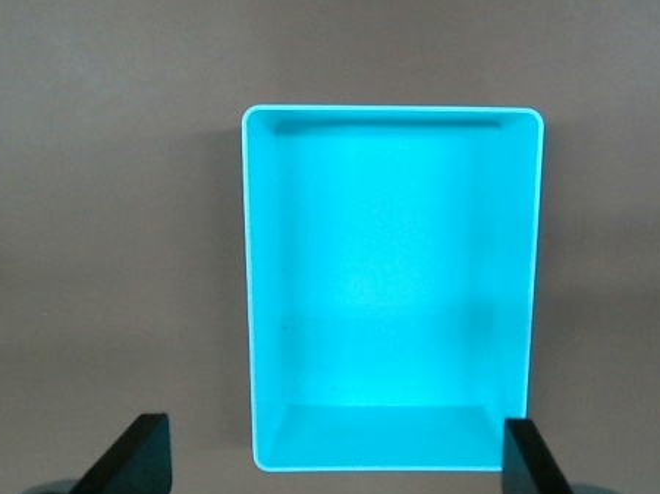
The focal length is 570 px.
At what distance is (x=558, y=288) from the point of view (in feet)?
1.83

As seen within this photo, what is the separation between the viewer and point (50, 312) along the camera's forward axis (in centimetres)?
60.2

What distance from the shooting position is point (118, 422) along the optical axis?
62.1cm

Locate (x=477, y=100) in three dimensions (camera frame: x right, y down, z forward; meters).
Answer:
(0.141, -0.140, 0.528)

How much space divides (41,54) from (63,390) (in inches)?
13.30

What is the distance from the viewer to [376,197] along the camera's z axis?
1.804 ft

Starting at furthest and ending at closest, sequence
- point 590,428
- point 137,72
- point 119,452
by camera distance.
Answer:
point 590,428 > point 137,72 > point 119,452

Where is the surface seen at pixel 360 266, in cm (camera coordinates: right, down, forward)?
(3.0, 1.8, 56.3)

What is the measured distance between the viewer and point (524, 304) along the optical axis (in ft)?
1.58

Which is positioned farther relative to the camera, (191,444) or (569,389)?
(191,444)

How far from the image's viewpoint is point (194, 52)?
21.24 inches

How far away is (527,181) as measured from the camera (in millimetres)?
465

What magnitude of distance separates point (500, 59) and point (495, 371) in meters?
0.30

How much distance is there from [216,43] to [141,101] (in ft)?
0.30

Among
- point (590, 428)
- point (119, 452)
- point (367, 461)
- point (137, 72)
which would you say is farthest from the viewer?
point (590, 428)

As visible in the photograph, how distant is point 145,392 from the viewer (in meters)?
0.61

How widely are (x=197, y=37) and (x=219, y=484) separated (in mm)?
460

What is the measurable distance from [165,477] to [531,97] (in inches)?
19.04

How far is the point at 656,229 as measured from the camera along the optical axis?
1.766 feet

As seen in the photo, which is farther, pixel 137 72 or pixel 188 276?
pixel 188 276

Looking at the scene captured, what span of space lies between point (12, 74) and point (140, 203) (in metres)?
0.17

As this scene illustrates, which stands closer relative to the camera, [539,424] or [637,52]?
[637,52]

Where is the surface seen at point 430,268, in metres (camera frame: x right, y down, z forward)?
(0.100, 0.022, 0.559)
